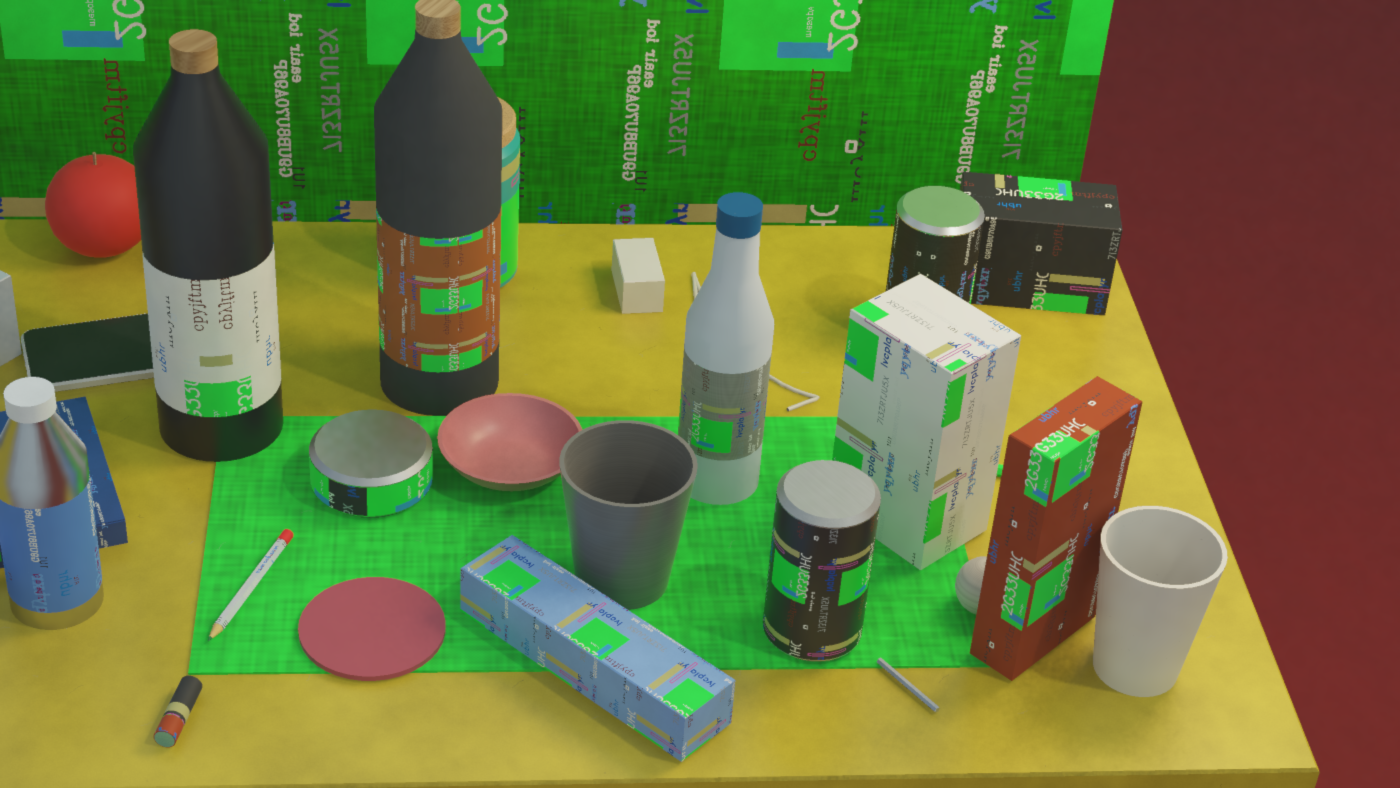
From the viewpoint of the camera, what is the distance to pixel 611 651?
148.1 cm

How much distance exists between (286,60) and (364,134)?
0.311ft

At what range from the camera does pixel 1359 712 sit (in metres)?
2.466

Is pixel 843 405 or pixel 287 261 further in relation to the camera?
pixel 287 261

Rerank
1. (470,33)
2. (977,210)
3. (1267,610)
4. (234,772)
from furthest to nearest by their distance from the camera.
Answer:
(1267,610) → (470,33) → (977,210) → (234,772)

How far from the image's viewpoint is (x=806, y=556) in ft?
4.874

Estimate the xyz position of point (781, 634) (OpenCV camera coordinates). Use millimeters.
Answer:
(53, 156, 1534)

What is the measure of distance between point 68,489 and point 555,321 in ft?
1.558

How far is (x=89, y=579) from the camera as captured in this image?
1.519 m

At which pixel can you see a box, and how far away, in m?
(638,275), 1.835 m

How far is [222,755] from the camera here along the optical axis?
1446 mm

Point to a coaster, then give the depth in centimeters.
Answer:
(371, 628), 153.5 centimeters

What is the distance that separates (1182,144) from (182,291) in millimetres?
2097

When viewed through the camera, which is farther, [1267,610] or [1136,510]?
[1267,610]

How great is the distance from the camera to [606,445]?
1573mm

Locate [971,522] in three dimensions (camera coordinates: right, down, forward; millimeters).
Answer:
(188, 89, 1638)

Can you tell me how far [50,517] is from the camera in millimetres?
1469

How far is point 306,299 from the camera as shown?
1835 mm

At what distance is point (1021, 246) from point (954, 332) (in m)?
0.317
